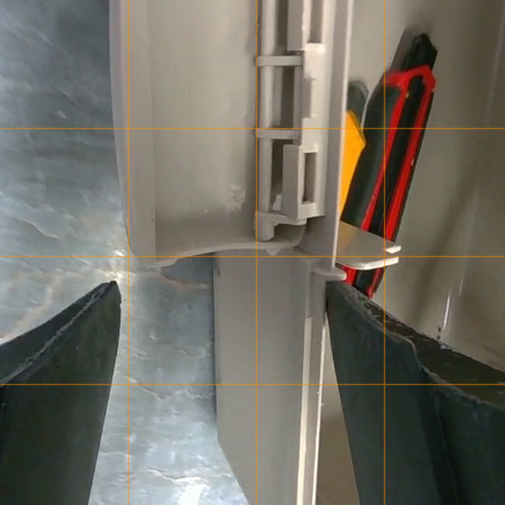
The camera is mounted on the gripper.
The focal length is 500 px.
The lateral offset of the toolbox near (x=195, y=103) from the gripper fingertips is 0.7 centimeters left.
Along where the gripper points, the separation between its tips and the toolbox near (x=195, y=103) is 3.0 centimeters.
